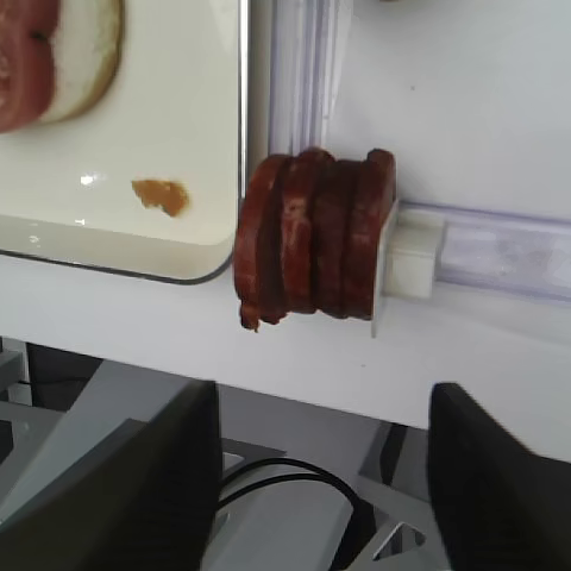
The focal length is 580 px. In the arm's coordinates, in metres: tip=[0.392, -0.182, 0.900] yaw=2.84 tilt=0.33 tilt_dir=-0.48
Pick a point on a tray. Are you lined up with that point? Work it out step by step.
Tray: at (43, 193)
Where the gripper would land: (404, 288)
Error right in the image ~ -0.180 m
Error up in the image ~ 0.013 m
Image right, in the arm's axes = (cos(yaw), sin(yaw)) = (cos(2.84), sin(2.84)) = (-0.955, 0.297)
Image up, in the arm's axes = (-sin(yaw), cos(yaw)) = (-0.297, -0.955)
Move = error right * image right + error up * image up = -0.180 * (-0.955, 0.297) + 0.013 * (-0.297, -0.955) = (0.168, -0.066) m
New position = tip + move = (0.392, -0.182) + (0.168, -0.066) = (0.560, -0.248) m
Distance to move = sqrt(0.168**2 + (-0.066)**2) = 0.180 m
Lined up (within 0.02 m)? 0.180 >= 0.02, so no
